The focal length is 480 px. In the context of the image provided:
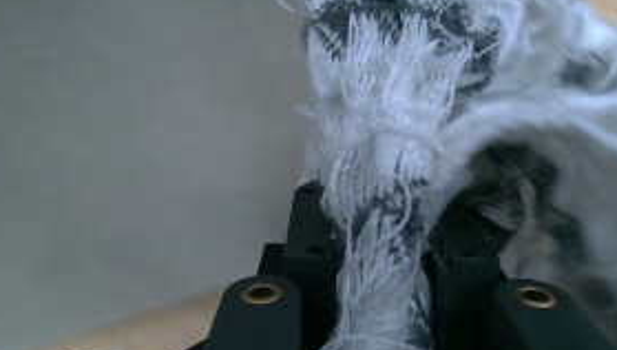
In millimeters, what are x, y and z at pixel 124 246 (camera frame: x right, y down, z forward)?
(-52, 20, 137)

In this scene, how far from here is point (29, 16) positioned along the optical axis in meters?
0.189

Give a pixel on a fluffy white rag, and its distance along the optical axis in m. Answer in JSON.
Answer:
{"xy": [436, 127], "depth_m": 0.087}

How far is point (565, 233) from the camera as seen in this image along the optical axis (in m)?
0.109

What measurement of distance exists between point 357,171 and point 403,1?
3.2cm

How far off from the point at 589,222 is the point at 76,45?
0.177 m

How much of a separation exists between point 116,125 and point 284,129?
0.055 m

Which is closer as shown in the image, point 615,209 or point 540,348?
point 540,348

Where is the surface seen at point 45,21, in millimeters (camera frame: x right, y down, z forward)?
(-99, -58, 189)

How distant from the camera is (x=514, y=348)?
6.3cm

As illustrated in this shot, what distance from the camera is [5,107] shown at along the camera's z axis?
16.2 cm

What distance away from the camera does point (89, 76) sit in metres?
0.174

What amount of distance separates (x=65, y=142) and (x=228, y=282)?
0.234ft

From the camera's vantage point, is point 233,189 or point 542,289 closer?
point 542,289

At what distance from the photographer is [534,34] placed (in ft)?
0.303

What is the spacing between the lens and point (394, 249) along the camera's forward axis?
79 mm

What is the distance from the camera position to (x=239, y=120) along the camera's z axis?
170 millimetres

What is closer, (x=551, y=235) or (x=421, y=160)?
(x=421, y=160)

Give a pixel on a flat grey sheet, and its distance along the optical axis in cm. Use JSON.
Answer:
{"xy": [63, 116], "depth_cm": 16.3}
